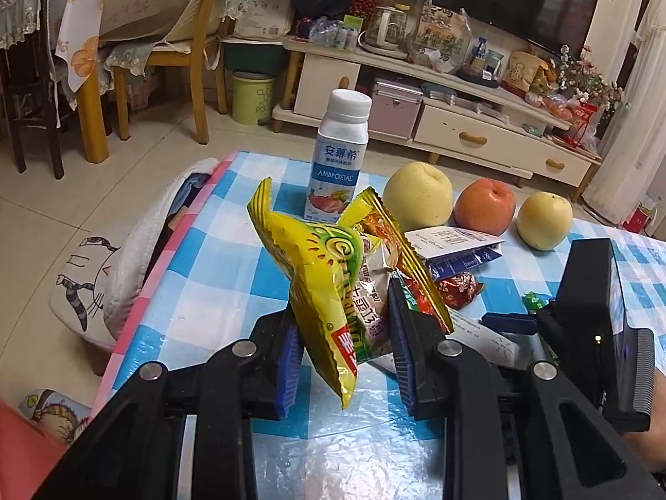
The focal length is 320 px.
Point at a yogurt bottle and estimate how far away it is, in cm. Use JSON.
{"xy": [342, 141], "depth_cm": 28.3}
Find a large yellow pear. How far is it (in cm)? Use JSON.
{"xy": [545, 215], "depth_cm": 35.2}
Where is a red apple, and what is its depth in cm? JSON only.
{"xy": [485, 206], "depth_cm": 34.5}
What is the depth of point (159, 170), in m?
1.053
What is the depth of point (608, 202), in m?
1.418
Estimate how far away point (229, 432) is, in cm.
4.8
